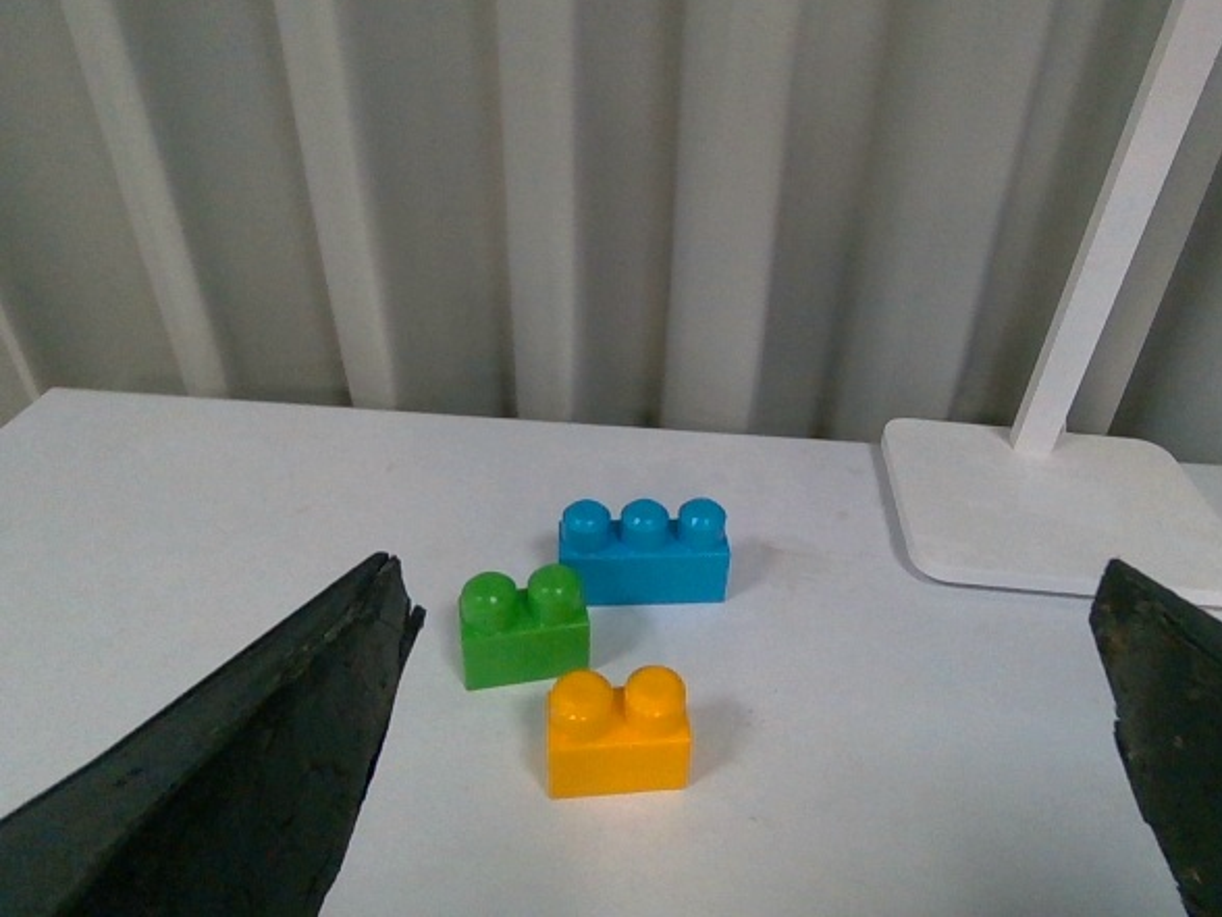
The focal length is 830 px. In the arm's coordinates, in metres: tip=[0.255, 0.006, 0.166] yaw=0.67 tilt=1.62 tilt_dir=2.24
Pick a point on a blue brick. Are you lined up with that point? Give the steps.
Blue brick: pixel (645, 558)
Spot straight below the gripper: below the picture
Gap right in the picture ≈ -0.012 m
Gap up in the picture ≈ 0.302 m
Picture right, in the arm's axes = (cos(yaw), sin(yaw)) = (cos(0.67), sin(0.67)) = (0.784, 0.621)
Picture up, in the arm's axes = (-sin(yaw), cos(yaw)) = (-0.621, 0.784)
Move = gap right × picture right + gap up × picture up = -0.012 × (0.784, 0.621) + 0.302 × (-0.621, 0.784) = (-0.197, 0.229) m
Target = tip + move = (0.255, 0.006) + (-0.197, 0.229) = (0.058, 0.235) m
Length of the move = √((-0.197)² + 0.229²) = 0.302 m
Lined up (within 0.02 m)? 0.302 ≥ 0.02, so no
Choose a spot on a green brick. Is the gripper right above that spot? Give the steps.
Green brick: pixel (524, 635)
Spot straight below the gripper: below the picture
Gap right in the picture ≈ -0.071 m
Gap up in the picture ≈ 0.240 m
Picture right, in the arm's axes = (cos(yaw), sin(yaw)) = (cos(0.67), sin(0.67)) = (0.784, 0.621)
Picture up, in the arm's axes = (-sin(yaw), cos(yaw)) = (-0.621, 0.784)
Move = gap right × picture right + gap up × picture up = -0.071 × (0.784, 0.621) + 0.240 × (-0.621, 0.784) = (-0.205, 0.144) m
Target = tip + move = (0.255, 0.006) + (-0.205, 0.144) = (0.050, 0.150) m
Length of the move = √((-0.205)² + 0.144²) = 0.251 m
Lined up (within 0.02 m)? 0.251 ≥ 0.02, so no
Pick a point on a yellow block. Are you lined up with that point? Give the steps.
Yellow block: pixel (612, 739)
Spot straight below the gripper: below the picture
Gap right in the picture ≈ -0.025 m
Gap up in the picture ≈ 0.181 m
Picture right, in the arm's axes = (cos(yaw), sin(yaw)) = (cos(0.67), sin(0.67)) = (0.784, 0.621)
Picture up, in the arm's axes = (-sin(yaw), cos(yaw)) = (-0.621, 0.784)
Move = gap right × picture right + gap up × picture up = -0.025 × (0.784, 0.621) + 0.181 × (-0.621, 0.784) = (-0.132, 0.126) m
Target = tip + move = (0.255, 0.006) + (-0.132, 0.126) = (0.123, 0.132) m
Length of the move = √((-0.132)² + 0.126²) = 0.182 m
Lined up (within 0.02 m)? 0.182 ≥ 0.02, so no
